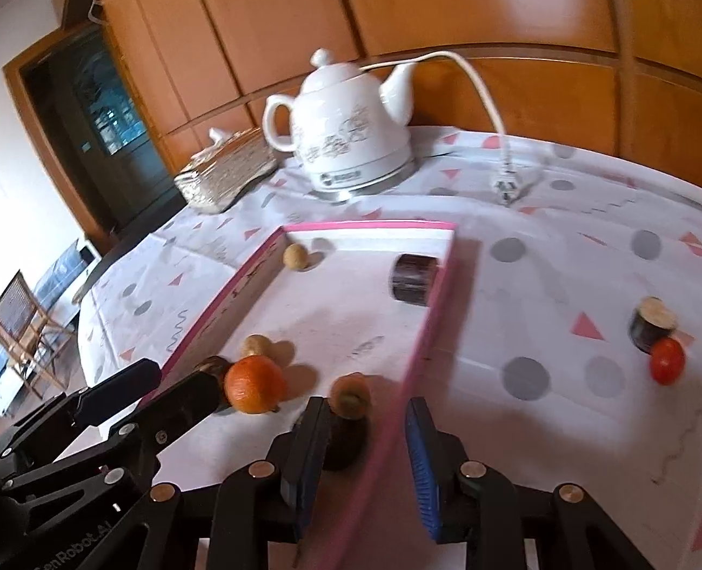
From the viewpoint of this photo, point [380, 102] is 35.2 cm away.
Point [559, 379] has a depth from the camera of 16.3 cm.
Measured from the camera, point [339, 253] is 31.8 cm away.
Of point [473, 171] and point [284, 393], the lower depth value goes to point [284, 393].
